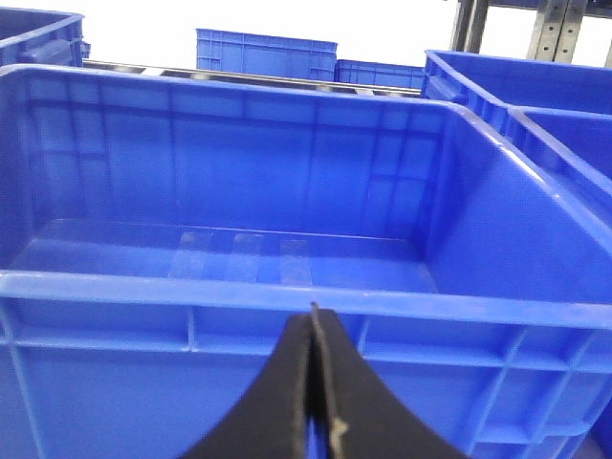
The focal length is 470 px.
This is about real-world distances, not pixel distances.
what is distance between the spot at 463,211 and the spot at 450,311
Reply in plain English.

As the crow flies, the spot at 463,211 to the spot at 450,311 is 25.4cm.

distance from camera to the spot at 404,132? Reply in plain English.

From where the picture was taken, the spot at 404,132 is about 47.5cm away.

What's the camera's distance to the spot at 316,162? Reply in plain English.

Seen from the camera, the spot at 316,162 lies at a depth of 48.6cm.

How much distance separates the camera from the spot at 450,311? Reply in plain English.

The spot at 450,311 sits 18.4cm from the camera.

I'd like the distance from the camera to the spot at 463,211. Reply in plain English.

By my estimate, the spot at 463,211 is 41.9cm from the camera.

